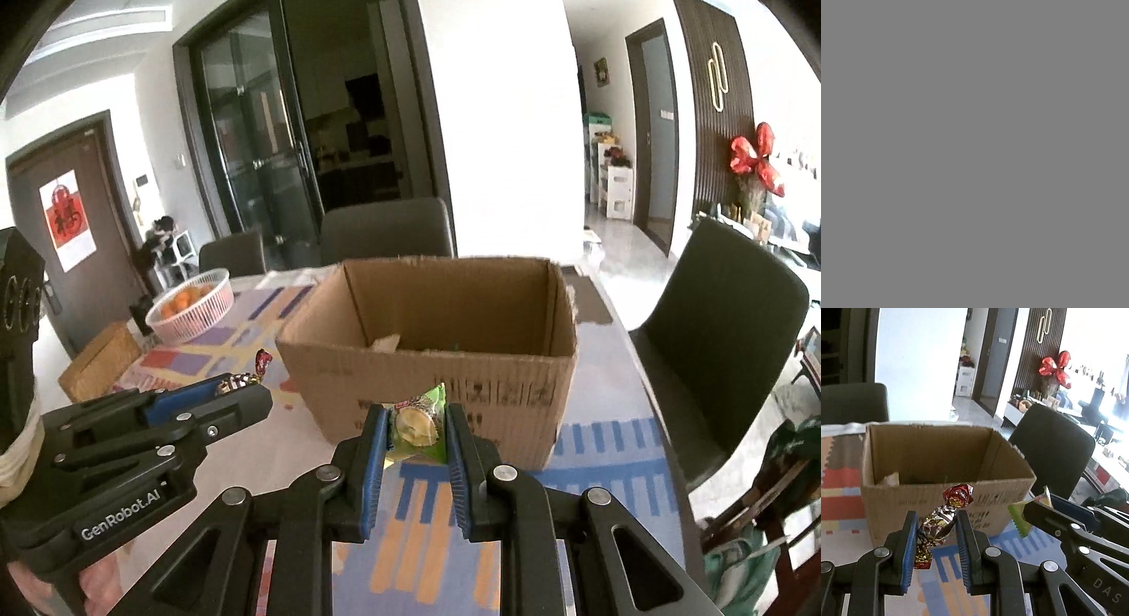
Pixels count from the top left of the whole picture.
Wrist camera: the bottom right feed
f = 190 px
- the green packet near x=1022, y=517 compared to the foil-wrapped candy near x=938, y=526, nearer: the foil-wrapped candy
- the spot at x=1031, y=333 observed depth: 204.3 cm
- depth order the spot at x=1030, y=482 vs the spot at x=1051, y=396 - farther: the spot at x=1051, y=396
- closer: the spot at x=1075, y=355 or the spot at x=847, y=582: the spot at x=847, y=582
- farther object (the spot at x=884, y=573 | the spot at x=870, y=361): the spot at x=870, y=361
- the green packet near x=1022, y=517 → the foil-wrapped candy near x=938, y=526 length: 8.0 cm
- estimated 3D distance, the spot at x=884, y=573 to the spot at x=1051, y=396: 297.0 cm
